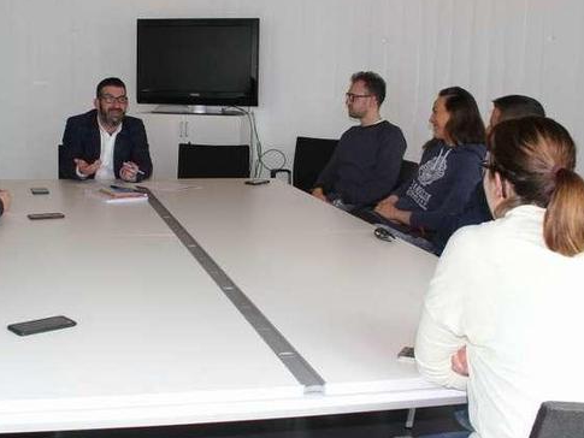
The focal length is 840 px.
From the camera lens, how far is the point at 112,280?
8.41ft

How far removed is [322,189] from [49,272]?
285 centimetres

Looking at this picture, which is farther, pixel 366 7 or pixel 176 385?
pixel 366 7

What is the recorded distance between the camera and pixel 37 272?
8.62 feet

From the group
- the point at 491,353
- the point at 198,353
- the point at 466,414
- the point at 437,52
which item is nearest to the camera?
the point at 491,353

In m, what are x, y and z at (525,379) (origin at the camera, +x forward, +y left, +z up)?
(1.57, -0.42, -0.29)

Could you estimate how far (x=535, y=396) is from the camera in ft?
5.12

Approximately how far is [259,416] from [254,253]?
1338 millimetres

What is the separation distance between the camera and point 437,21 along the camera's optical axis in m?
6.48

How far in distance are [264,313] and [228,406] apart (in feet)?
1.88

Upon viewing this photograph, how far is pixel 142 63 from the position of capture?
662 centimetres

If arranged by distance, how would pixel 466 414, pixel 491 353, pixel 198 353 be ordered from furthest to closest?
pixel 466 414 → pixel 198 353 → pixel 491 353

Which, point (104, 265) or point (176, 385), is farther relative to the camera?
point (104, 265)

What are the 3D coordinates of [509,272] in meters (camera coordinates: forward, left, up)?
(1.62, -0.41, -0.10)

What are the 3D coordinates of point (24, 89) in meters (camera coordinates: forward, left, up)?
(6.76, 2.22, 1.07)

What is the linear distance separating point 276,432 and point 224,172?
304 centimetres

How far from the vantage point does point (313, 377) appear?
1.80 metres

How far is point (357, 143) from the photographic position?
5.12 m

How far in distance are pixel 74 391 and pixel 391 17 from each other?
553 centimetres

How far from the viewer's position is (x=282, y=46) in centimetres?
689

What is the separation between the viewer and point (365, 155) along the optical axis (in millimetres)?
5076

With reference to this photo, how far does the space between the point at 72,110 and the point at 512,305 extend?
5.80 metres

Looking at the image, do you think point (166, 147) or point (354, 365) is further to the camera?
point (166, 147)
